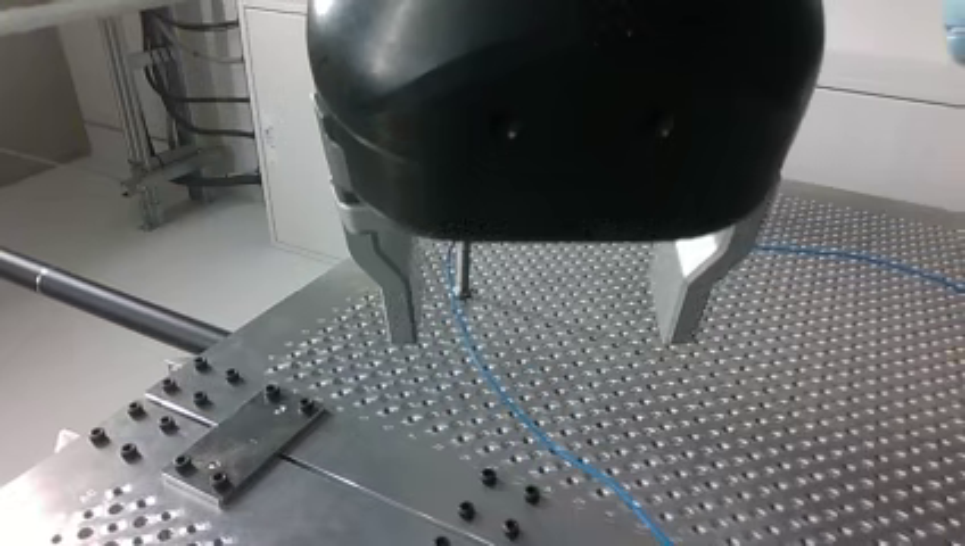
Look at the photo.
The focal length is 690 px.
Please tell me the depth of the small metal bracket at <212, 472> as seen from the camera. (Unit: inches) The range from the camera to the small metal bracket at <212, 472> is 16.9in.
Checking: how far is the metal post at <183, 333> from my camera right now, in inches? Along the camera's viewing axis, the metal post at <183, 333> is 24.1in out.
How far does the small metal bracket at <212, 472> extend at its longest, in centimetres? The span of the small metal bracket at <212, 472> along its longest direction is 9.5cm.
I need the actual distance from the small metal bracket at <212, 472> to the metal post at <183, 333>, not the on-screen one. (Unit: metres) Going straight from the small metal bracket at <212, 472> to the metal post at <183, 333> covers 0.222m.
